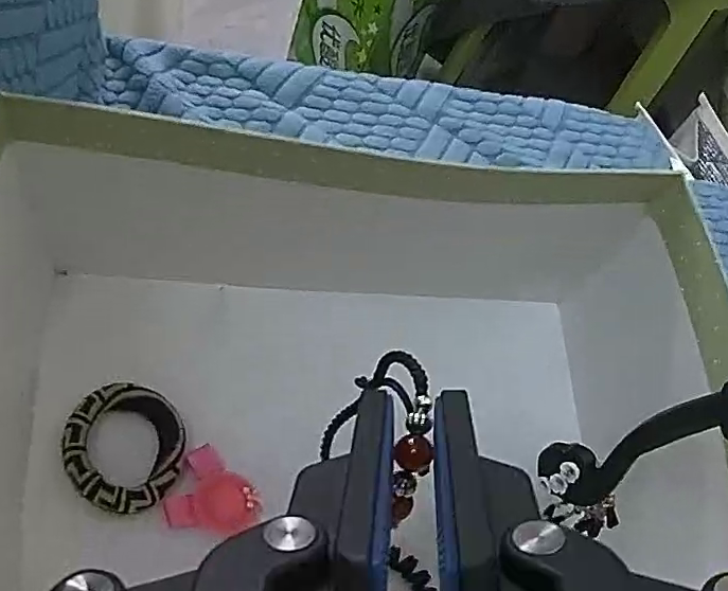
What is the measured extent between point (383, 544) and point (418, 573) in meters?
0.17

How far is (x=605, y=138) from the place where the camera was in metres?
0.38

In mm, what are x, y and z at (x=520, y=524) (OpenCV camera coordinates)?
(20, 31, 81)

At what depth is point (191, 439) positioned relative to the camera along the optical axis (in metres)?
0.24

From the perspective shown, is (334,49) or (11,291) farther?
(334,49)

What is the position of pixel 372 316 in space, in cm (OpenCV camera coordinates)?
(0.4, 0.9, 28.1)

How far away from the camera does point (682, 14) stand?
1.904ft

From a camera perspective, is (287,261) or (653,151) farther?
(653,151)

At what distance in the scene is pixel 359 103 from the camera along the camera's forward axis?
1.129ft

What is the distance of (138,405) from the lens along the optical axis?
0.773ft

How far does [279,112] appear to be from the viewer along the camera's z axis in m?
0.33

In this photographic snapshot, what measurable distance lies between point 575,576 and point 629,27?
2.596ft

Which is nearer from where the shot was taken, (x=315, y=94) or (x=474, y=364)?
(x=474, y=364)

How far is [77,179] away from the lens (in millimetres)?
199

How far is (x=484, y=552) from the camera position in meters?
0.08

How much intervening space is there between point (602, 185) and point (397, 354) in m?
0.11

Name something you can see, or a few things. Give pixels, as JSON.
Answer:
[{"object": "beaded bracelet", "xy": [406, 458]}]

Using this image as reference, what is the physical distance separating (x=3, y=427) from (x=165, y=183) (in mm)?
100
